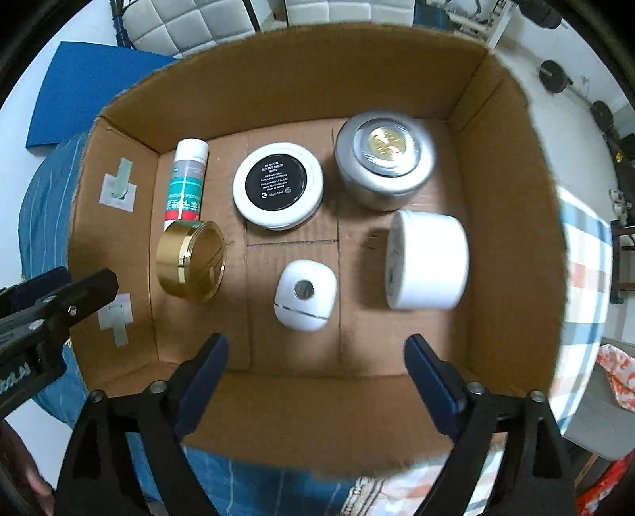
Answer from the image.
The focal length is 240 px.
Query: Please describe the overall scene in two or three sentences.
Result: An open cardboard box rests on blue and checked fabric and contains several white, silver and gold items, along with a slim tube-shaped container with a white cap. Black gripper fingers extend into view from the lower part of the image. Weight plates on a bar and white quilted cushions are visible in the background.
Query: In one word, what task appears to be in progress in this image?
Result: Picking
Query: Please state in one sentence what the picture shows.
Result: The picture shows a black two-fingered gripper positioned over an open cardboard box that holds several small containers and other items.
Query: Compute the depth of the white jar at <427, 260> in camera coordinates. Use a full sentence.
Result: Relative to the camera, the white jar at <427, 260> sits at a depth of 0.115 m.
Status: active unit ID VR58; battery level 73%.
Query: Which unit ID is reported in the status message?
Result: Unit ID VR58
